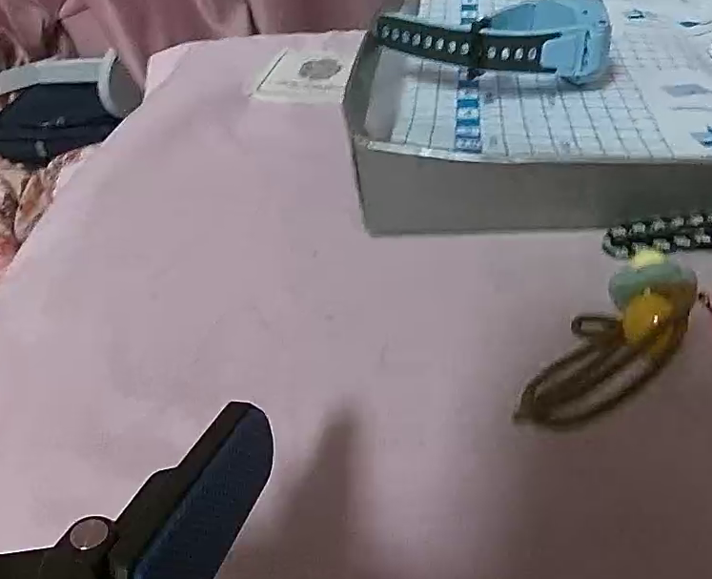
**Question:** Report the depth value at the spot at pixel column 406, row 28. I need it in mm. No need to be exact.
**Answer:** 239

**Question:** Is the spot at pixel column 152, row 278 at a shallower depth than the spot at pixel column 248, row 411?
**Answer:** no

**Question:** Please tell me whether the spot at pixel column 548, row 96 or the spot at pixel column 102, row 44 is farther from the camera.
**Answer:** spot at pixel column 102, row 44

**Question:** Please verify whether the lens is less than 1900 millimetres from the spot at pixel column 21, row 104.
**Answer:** yes

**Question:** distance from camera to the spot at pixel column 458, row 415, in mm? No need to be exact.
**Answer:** 145

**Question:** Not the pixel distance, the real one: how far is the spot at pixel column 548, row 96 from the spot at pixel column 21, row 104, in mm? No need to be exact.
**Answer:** 867

